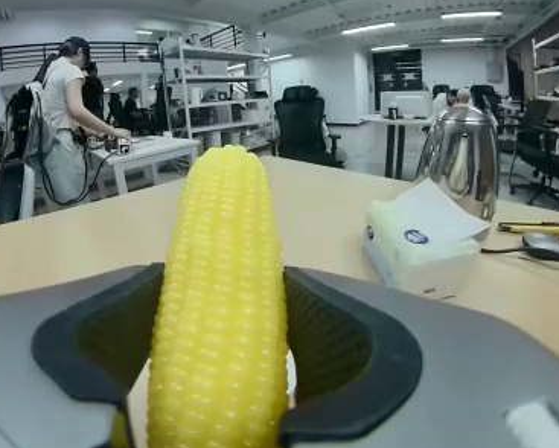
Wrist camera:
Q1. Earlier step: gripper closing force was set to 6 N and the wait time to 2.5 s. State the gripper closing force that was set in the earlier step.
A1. 6 N

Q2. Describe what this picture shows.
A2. A gripper holds a yellow corn cob over a light wooden table in a busy workspace, with people, desks, chairs and shelves in the background.

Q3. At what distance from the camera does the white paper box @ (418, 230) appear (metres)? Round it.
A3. 0.3 metres

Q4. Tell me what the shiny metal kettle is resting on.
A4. the light wooden table

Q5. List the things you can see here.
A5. A corn cob, gripper jaws, a tissue pack, a metal kettle, a spoon, a table, office chairs, shelves and people.

